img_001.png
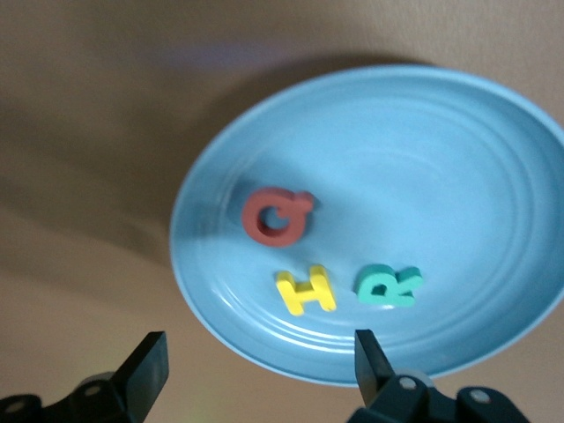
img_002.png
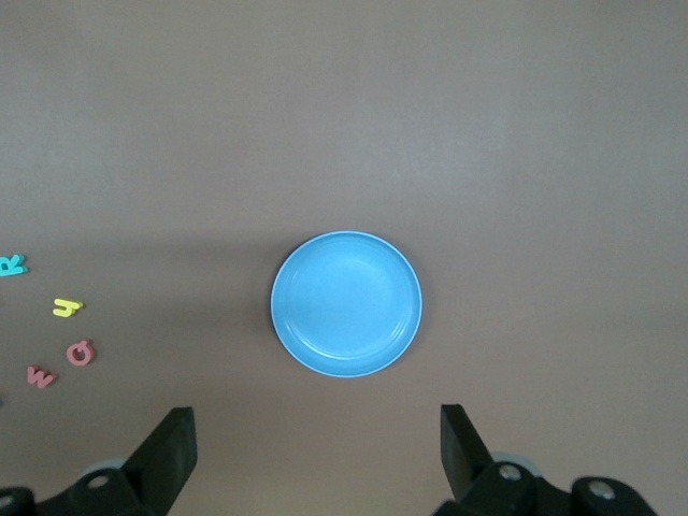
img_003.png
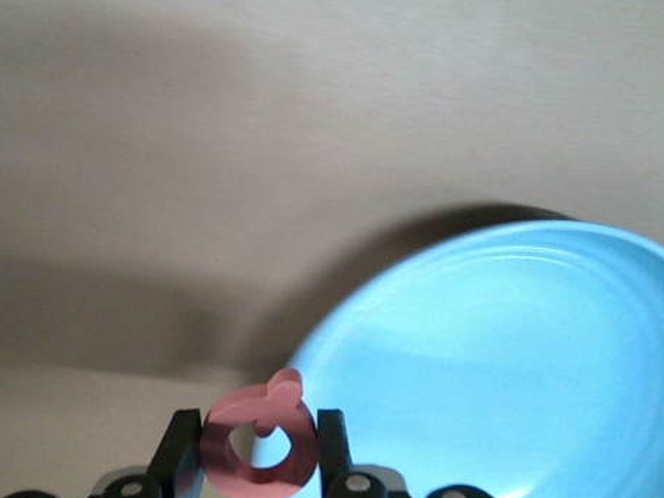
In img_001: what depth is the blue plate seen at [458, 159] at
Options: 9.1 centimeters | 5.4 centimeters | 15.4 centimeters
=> 15.4 centimeters
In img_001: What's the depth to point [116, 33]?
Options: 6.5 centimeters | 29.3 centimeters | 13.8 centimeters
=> 13.8 centimeters
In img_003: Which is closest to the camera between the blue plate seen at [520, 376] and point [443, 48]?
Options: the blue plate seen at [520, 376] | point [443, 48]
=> point [443, 48]
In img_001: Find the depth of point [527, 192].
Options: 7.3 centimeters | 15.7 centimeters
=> 15.7 centimeters
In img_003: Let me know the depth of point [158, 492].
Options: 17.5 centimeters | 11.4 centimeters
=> 11.4 centimeters
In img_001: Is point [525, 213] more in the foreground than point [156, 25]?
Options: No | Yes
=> No
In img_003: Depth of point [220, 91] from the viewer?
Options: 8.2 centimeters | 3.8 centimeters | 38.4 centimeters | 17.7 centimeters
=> 17.7 centimeters
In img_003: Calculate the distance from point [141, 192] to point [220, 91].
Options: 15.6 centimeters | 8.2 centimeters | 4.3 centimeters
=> 4.3 centimeters
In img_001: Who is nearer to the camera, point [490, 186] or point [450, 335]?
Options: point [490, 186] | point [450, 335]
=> point [490, 186]
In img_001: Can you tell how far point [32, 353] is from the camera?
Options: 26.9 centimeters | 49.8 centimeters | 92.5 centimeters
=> 26.9 centimeters
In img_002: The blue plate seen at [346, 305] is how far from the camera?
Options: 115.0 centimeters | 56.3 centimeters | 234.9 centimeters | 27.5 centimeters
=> 56.3 centimeters
